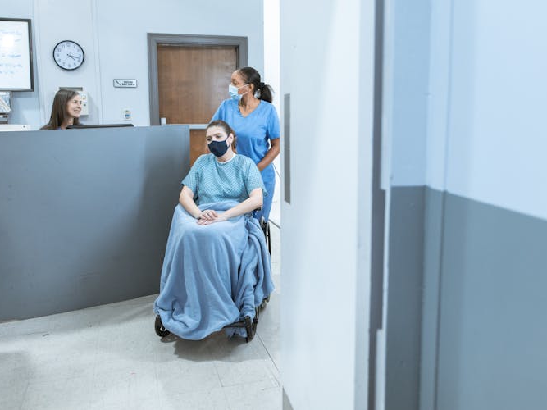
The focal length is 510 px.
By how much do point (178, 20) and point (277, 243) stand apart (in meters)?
2.46

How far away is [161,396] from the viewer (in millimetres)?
1870

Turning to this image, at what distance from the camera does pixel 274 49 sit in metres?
4.28

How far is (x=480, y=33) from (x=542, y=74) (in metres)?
0.13

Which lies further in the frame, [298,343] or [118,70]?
[118,70]

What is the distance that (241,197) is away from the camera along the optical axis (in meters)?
2.50

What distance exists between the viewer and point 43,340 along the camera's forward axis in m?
2.32

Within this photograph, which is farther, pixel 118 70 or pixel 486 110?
pixel 118 70

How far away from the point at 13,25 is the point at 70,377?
365cm

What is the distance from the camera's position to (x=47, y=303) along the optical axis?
258 centimetres

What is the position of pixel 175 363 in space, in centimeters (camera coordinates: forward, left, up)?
(212, 41, -65)

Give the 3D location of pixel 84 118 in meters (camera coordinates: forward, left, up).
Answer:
(4.80, 1.77, 0.81)

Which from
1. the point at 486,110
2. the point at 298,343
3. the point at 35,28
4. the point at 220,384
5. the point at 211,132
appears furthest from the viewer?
the point at 35,28

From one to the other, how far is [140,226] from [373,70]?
2185mm

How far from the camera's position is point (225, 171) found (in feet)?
8.22

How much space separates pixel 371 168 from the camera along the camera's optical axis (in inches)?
31.7

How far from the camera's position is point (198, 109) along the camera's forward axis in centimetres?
520

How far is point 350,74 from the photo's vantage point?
92cm

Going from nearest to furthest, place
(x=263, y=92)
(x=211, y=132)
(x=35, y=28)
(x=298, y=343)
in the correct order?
(x=298, y=343)
(x=211, y=132)
(x=263, y=92)
(x=35, y=28)

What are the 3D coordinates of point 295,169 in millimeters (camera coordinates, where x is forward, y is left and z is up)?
(1335, -58, 93)

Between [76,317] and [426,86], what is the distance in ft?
7.56

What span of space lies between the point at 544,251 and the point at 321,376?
70 centimetres

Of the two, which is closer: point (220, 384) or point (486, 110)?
point (486, 110)
